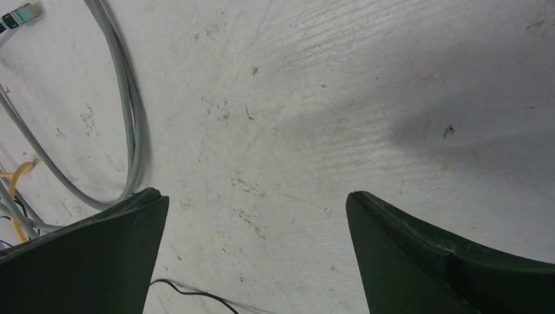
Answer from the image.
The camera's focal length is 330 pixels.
Prompt: What's the 3D distance the spot at <426, 271> to the spot at <40, 119>? Round it. Answer in a sentence.
Response: The distance separating the spot at <426, 271> and the spot at <40, 119> is roughly 41 cm.

Prompt: What's the depth to the spot at <25, 51>? Round it. Answer in a sentence.
Response: The z-distance from the camera to the spot at <25, 51> is 31 cm.

Prompt: The spot at <426, 271> closer than 10 cm to the lens?
Response: yes

